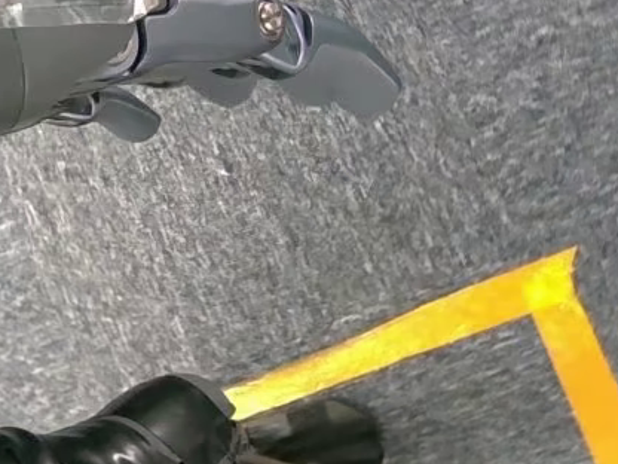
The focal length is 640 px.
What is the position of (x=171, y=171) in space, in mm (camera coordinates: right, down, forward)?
(-65, -28, 296)

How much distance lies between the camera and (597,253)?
28.3 centimetres

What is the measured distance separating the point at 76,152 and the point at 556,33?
21.9 cm

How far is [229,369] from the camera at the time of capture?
29.8 centimetres

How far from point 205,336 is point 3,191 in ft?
0.408

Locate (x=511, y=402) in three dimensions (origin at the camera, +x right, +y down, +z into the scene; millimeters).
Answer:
(86, 74, 288)

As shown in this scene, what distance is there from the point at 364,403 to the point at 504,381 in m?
0.061

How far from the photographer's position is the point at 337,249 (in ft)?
0.958

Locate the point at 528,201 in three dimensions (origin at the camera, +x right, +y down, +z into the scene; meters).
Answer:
(0.091, -0.013, 0.285)

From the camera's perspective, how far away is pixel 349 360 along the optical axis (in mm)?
293

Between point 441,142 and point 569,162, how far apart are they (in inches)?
2.05

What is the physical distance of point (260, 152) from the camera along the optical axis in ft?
0.962

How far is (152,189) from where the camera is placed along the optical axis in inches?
11.71

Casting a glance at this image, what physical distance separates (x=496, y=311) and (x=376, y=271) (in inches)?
2.10

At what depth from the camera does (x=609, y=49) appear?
28.0 cm

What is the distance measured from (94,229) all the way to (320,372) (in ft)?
0.415

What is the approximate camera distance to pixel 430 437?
0.957 ft

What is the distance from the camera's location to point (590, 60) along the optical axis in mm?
281
